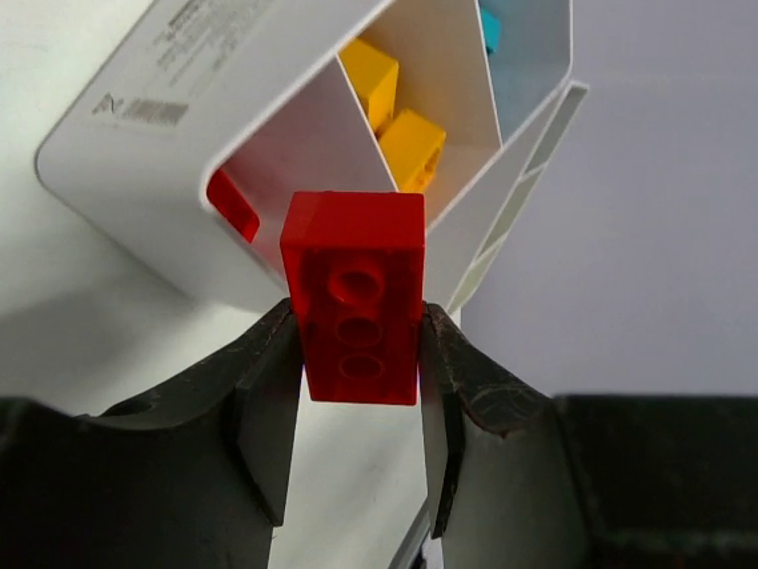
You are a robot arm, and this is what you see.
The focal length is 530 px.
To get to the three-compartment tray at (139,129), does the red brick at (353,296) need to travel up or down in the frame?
Up.
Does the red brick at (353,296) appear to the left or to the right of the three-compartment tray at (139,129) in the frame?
Right.
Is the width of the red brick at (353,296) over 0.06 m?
No.
